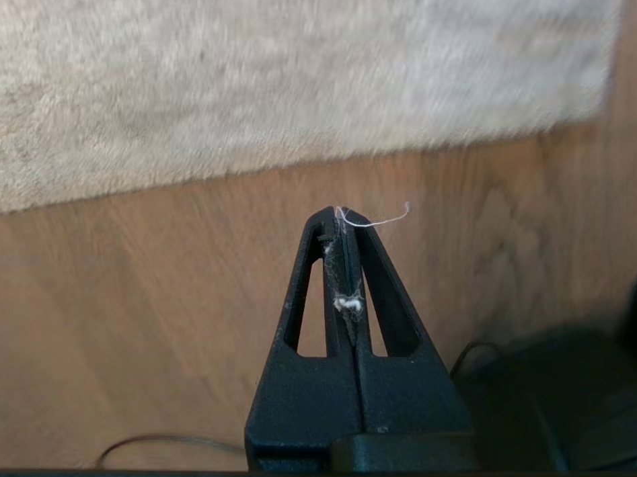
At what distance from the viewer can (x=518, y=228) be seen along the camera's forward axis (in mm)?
465

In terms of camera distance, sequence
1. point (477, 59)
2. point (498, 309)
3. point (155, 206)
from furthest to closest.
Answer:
point (498, 309) > point (155, 206) > point (477, 59)

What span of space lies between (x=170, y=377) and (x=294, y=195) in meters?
0.330

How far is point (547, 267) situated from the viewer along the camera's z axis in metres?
0.488

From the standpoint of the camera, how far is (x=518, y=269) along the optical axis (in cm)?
49.0

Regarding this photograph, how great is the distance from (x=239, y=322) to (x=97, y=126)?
10.77 inches

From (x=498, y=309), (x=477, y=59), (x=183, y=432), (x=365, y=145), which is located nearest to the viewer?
(x=477, y=59)

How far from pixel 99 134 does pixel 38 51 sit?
8.4cm

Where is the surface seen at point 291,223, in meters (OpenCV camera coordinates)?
(-0.029, -0.015, 0.469)

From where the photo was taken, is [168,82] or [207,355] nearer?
[168,82]

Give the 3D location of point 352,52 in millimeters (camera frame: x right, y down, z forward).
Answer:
(28, -156, 371)

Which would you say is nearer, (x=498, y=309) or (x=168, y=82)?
(x=168, y=82)

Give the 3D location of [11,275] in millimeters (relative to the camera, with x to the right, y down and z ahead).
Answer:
(-375, 45, 517)

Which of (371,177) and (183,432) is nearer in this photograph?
(371,177)

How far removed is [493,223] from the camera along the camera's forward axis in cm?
46.2

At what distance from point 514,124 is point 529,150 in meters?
0.050

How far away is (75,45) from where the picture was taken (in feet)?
1.231

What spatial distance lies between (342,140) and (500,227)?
194mm

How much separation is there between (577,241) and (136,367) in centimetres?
56.2

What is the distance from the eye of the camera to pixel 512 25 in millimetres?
354

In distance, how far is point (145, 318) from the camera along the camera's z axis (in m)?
0.545

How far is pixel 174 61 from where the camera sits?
0.380m

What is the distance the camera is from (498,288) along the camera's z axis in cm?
50.4
